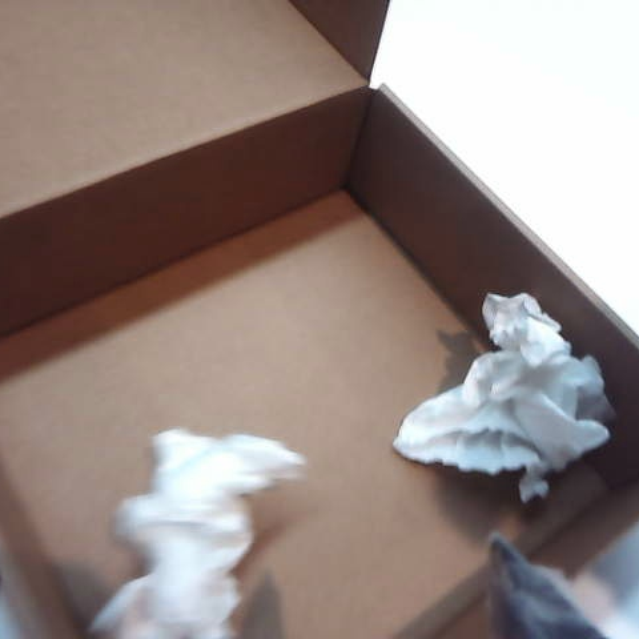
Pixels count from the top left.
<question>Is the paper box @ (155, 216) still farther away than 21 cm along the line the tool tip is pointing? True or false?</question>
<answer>False</answer>
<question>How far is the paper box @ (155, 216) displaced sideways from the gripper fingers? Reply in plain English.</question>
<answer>The side-to-side move that centers the gripper on the paper box @ (155, 216) is 4.8 cm left.</answer>
